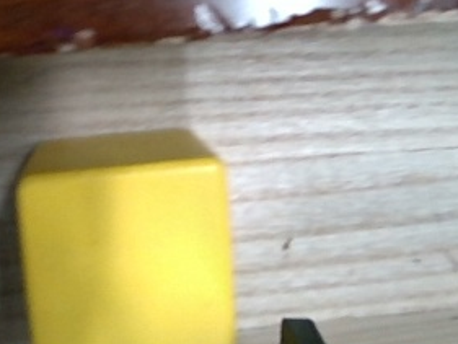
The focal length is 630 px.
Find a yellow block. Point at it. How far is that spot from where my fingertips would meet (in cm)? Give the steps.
Where the fingertips would meet: pixel (101, 333), depth ≈ 16.4 cm
Yellow block: pixel (126, 246), depth ≈ 15.0 cm
Forward = object depth - fingertip depth = 15.0 - 16.4 = -1.4 cm
Right of the fingertips ≈ 0.7 cm
Down from the fingertips ≈ -2.6 cm
Distance = √(forward² + right² + down²) = √((-1.4)² + 0.7² + (-2.6)²) = 3.0 cm
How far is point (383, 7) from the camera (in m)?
0.108
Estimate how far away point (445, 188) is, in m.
0.208
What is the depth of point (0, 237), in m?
0.198
